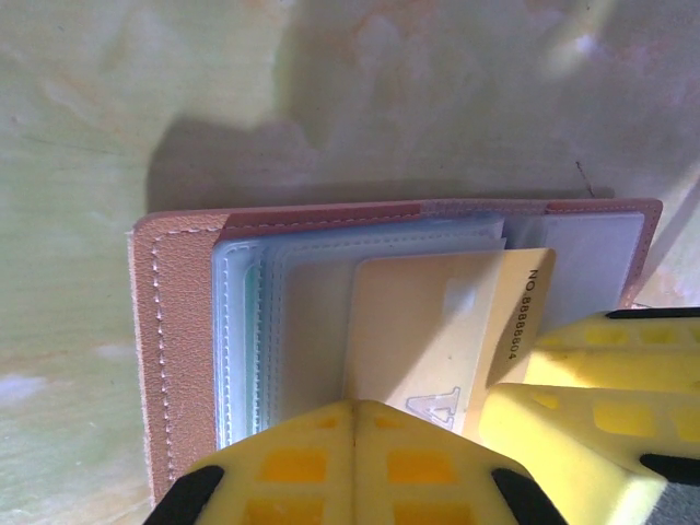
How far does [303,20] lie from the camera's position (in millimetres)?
74

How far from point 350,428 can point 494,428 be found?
4.4 cm

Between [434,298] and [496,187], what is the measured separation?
38 mm

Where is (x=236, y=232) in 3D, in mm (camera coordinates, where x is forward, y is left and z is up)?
(75, 20, 5)

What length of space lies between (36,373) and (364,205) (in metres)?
0.066

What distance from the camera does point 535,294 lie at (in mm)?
107

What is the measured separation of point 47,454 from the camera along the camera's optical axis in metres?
0.076

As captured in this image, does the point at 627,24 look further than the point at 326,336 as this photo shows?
Yes

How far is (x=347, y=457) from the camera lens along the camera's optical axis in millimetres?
67

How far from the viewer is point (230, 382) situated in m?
0.081

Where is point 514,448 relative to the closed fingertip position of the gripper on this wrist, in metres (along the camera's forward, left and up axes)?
(0.001, -0.036, -0.012)

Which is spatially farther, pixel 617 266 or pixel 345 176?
pixel 617 266

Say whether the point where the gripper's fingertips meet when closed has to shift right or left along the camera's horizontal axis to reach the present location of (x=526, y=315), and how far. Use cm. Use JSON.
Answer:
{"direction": "right", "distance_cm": 4.4}

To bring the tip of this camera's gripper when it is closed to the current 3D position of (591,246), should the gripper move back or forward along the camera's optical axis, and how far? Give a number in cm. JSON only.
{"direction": "forward", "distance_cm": 4.0}

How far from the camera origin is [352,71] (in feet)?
0.267

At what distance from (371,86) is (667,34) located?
10.6cm

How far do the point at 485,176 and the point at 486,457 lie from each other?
0.068m

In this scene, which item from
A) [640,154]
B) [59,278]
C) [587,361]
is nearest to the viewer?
[59,278]

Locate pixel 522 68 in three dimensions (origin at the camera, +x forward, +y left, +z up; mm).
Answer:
(103, -42, 47)

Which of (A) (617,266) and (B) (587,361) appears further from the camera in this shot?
(A) (617,266)

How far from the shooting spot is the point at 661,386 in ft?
0.339

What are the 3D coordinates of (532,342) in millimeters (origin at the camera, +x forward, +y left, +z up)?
(114, -48, -21)

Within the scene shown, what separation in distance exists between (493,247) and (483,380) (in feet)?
0.116

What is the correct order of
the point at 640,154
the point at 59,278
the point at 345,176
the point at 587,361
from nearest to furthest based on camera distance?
the point at 59,278, the point at 345,176, the point at 587,361, the point at 640,154

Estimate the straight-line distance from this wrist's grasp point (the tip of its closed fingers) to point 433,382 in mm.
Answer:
20

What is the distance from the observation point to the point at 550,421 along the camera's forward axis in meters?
0.087

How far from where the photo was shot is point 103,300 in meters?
0.072
